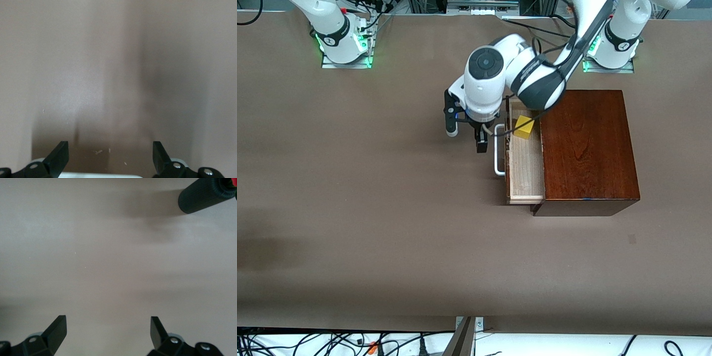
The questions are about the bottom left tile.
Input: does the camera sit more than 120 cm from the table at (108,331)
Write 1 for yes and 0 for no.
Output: 0
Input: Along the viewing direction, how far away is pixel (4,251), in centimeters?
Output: 53.6 cm.
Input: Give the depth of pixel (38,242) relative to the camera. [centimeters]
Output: 54.0 cm.
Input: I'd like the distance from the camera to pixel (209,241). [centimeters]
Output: 58.9 cm.
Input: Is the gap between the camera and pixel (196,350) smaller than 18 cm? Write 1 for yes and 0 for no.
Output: 1
